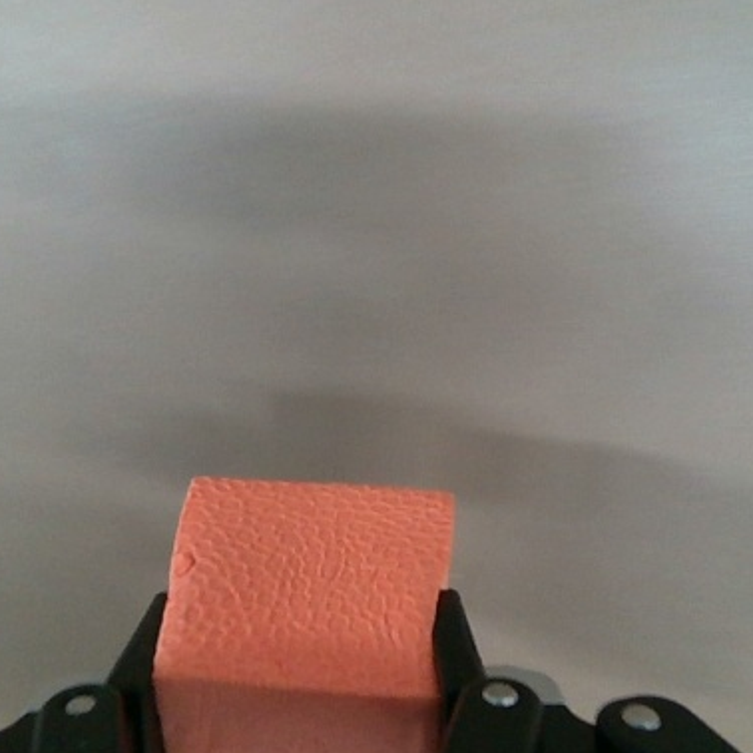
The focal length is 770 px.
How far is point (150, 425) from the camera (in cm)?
26.8
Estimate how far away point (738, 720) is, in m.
0.238
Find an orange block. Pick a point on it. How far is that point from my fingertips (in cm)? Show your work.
Where the fingertips would meet: at (308, 630), depth ≈ 16.4 cm
Orange block: at (295, 656), depth ≈ 13.1 cm
Forward = object depth - fingertip depth = 13.1 - 16.4 = -3.3 cm
Right of the fingertips ≈ 0.0 cm
Down from the fingertips ≈ -0.8 cm
Total distance = √(forward² + right² + down²) = √((-3.3)² + 0.0² + (-0.8)²) = 3.4 cm
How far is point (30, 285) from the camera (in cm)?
26.7
